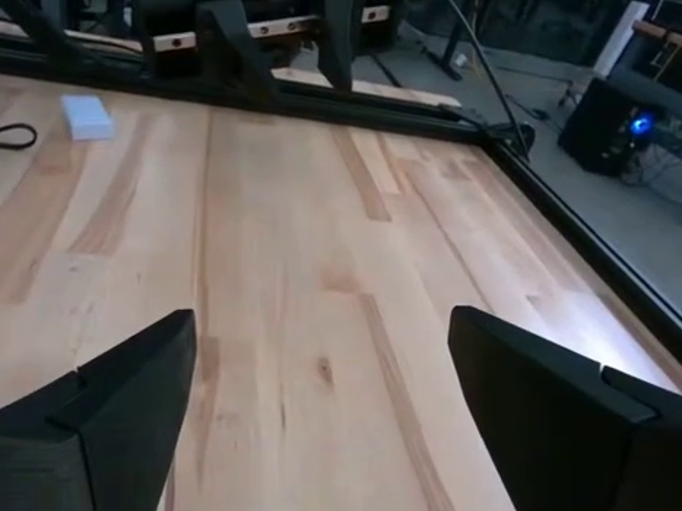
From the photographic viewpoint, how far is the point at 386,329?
1.049 feet

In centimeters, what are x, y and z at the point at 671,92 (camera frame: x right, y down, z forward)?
(192.9, -95.9, 299.9)

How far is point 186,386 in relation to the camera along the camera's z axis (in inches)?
3.81

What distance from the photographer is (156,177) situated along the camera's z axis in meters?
0.387

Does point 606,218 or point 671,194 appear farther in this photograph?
point 671,194

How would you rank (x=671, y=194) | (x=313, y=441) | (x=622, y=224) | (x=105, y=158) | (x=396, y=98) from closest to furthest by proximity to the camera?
(x=313, y=441)
(x=105, y=158)
(x=396, y=98)
(x=622, y=224)
(x=671, y=194)

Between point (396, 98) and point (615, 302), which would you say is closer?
point (615, 302)

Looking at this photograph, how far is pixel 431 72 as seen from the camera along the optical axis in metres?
3.656

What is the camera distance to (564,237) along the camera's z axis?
491 millimetres

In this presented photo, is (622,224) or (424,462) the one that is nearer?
(424,462)

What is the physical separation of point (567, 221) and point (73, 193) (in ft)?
1.479

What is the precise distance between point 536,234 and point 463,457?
11.11 inches

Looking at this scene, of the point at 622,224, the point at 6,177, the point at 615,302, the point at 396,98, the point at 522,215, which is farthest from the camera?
the point at 622,224

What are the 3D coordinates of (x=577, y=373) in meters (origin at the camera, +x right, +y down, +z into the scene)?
(0.036, 0.018, 0.077)

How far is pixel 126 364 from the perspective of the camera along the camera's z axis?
0.075m

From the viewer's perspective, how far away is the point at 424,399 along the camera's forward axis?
0.282m

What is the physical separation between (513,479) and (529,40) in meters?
4.809

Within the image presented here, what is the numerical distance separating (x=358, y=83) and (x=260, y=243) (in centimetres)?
42.2

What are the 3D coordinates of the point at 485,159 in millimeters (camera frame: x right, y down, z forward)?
(174, -117, 601)

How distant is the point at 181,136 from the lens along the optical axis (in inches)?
17.84

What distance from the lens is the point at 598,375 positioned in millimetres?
76

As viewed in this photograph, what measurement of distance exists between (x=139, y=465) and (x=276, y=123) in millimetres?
498

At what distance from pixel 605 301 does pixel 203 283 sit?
0.329 metres
